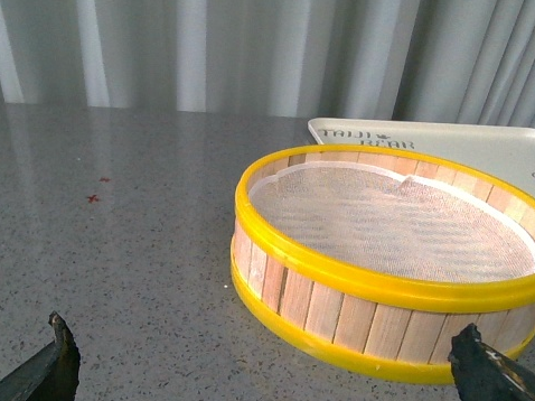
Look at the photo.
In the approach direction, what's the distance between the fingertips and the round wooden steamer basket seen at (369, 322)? The round wooden steamer basket seen at (369, 322) is 11.4 centimetres ahead.
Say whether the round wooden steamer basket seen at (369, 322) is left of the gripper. no
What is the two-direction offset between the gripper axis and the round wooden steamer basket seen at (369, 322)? Aligning the claw with the round wooden steamer basket seen at (369, 322) in the gripper's own frame takes 7.2 centimetres right and 8.3 centimetres down.
